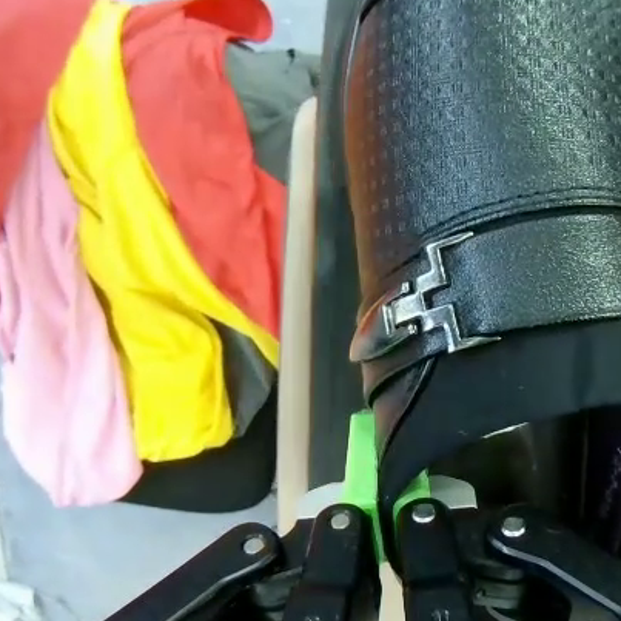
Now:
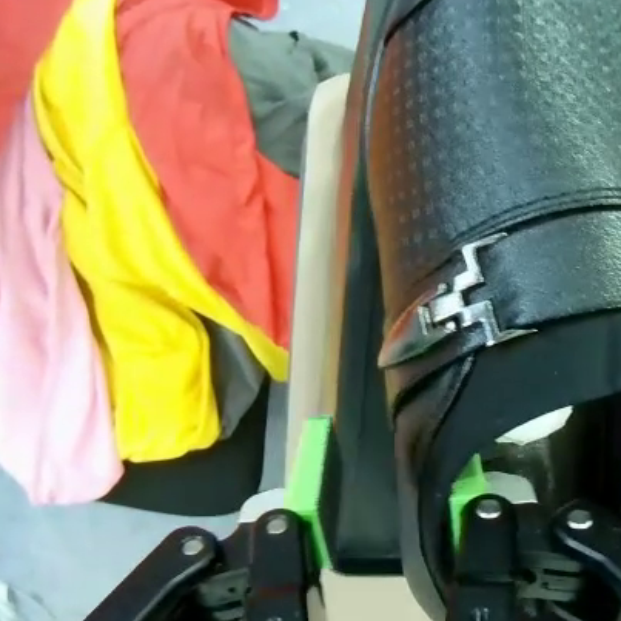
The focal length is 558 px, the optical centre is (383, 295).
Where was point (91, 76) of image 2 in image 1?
[101, 99]
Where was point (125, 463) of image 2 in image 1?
[144, 462]
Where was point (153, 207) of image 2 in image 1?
[163, 219]
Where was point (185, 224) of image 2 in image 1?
[193, 234]
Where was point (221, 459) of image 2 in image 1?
[234, 457]
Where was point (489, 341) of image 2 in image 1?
moved
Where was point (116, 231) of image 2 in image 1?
[130, 243]
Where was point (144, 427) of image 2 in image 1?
[161, 428]
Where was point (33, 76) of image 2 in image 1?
[47, 101]
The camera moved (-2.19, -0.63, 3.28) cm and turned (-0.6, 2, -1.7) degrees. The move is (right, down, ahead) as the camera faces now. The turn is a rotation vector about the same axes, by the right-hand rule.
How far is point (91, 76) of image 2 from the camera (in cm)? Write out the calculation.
Match in image 1: (101, 99)
Lens distortion: too large to triangulate
Depth by eye ≈ 41.2 cm
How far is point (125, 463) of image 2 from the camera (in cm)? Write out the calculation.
Match in image 1: (144, 462)
Lens distortion: too large to triangulate
Depth by eye ≈ 70.1 cm
